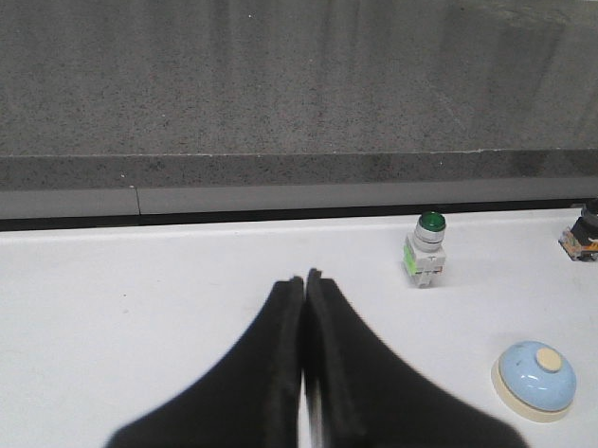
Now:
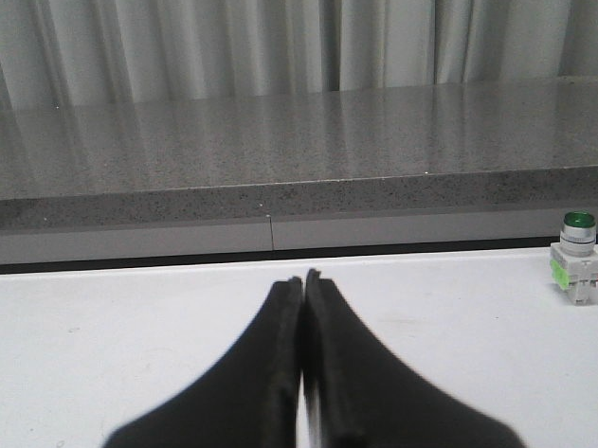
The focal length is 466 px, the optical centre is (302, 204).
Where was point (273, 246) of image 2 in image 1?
[139, 211]
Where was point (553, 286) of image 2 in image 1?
[403, 265]
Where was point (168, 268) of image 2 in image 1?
[16, 236]
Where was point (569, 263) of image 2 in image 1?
[417, 258]
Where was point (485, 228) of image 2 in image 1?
[355, 200]
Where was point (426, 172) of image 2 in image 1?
[304, 150]
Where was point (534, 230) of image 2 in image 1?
[398, 203]
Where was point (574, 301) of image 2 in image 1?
[418, 284]
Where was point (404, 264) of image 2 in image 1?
[275, 235]
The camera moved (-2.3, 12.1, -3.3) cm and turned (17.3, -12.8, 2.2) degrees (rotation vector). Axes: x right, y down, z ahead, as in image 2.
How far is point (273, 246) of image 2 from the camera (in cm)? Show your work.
Match in image 1: (139, 211)
Lens distortion: small
Without the rotation = (139, 211) rotated by (-17.3, 12.8, -2.2) degrees = (247, 358)
Disparity in y = 358 - 246 = 112 px
Pixels from centre = 358 - 204 = 154 px
Depth = (focal length * move down - pixels from centre * move ahead) / disparity = (466 * 12.1 - 154 * (-3.3)) / 112 = (5638.6 - (-508.2)) / 112 = 6146.8 / 112 = 54.9 cm
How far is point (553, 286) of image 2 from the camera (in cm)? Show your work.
Match in image 1: (403, 265)
Lens distortion: small
Without the rotation = (403, 265) rotated by (-17.3, 12.8, -2.2) degrees = (542, 425)
Disparity in y = 425 - 286 = 139 px
Pixels from centre = 425 - 204 = 221 px
Depth = (focal length * move down - pixels from centre * move ahead) / disparity = (466 * 12.1 - 221 * (-3.3)) / 139 = (5638.6 - (-729.3)) / 139 = 6367.9 / 139 = 45.8 cm
